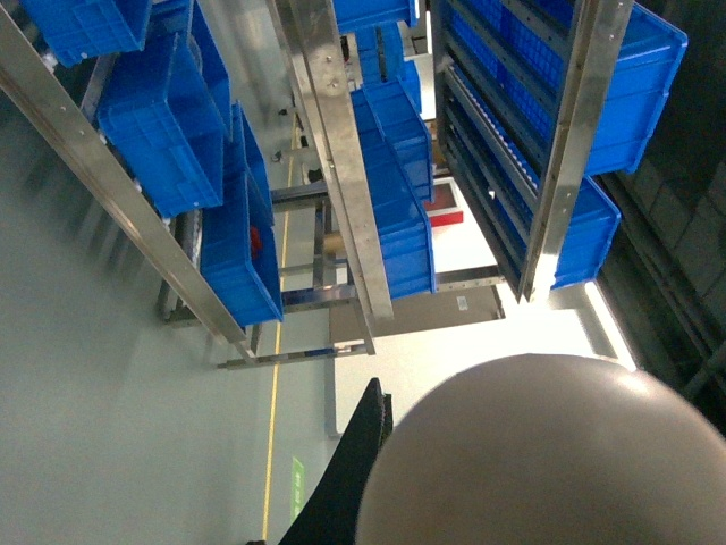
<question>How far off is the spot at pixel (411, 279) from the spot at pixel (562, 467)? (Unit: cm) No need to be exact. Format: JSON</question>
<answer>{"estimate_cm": 144}</answer>
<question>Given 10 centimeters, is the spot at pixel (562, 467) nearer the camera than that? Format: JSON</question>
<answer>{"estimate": true}</answer>
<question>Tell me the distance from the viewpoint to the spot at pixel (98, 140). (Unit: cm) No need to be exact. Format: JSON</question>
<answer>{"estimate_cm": 97}</answer>
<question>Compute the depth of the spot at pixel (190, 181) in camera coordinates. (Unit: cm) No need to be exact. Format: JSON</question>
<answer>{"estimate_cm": 114}</answer>
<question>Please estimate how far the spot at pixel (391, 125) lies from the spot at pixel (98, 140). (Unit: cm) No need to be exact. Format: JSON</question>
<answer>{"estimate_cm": 110}</answer>
